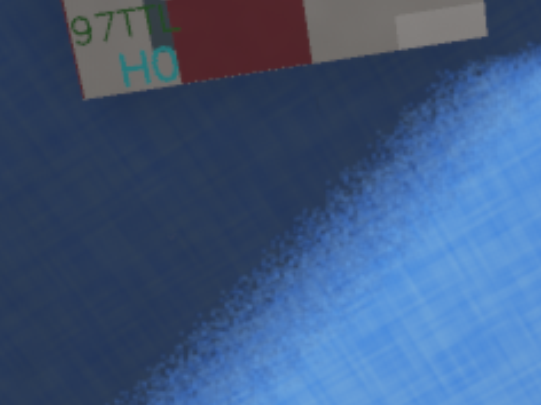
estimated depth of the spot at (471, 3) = 36cm
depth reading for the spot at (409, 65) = 39cm
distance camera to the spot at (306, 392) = 43cm
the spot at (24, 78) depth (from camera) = 39cm
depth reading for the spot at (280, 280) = 41cm
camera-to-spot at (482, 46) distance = 39cm
